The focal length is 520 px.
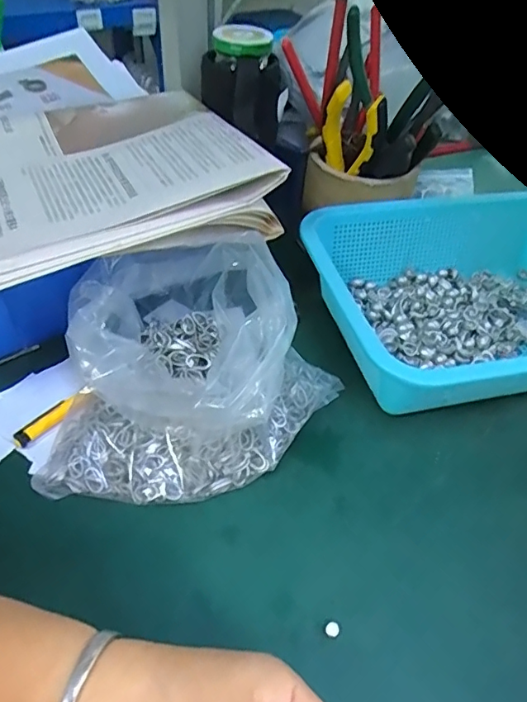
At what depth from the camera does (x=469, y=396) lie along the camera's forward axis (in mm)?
372

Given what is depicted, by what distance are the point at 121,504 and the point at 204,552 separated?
5.8 cm

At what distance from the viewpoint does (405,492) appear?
32.8 cm

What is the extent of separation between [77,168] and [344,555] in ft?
1.004

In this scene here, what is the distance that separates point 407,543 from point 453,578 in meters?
0.030

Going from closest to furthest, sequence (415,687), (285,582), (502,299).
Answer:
(415,687) < (285,582) < (502,299)

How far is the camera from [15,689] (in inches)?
7.22

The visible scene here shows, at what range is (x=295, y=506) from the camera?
1.036 ft

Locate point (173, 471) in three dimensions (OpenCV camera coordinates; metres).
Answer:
(-0.054, 0.072, 0.311)

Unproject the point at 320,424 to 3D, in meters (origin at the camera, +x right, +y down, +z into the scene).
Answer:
(0.039, 0.051, 0.359)

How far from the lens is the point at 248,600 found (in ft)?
0.905

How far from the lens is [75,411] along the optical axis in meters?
0.336

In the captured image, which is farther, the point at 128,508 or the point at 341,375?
the point at 341,375

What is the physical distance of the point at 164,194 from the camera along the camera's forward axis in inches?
12.97

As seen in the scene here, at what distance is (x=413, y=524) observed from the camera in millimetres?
312

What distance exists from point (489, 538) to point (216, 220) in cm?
25.8

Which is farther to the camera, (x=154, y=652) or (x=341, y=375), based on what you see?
(x=341, y=375)

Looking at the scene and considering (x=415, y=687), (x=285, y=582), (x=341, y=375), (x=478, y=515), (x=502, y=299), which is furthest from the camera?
(x=502, y=299)

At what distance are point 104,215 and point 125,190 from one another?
3.0 centimetres

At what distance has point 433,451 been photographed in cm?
35.1

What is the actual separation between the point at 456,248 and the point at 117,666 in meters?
0.420

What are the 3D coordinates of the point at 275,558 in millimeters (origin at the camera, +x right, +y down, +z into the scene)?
(7, 117, 293)
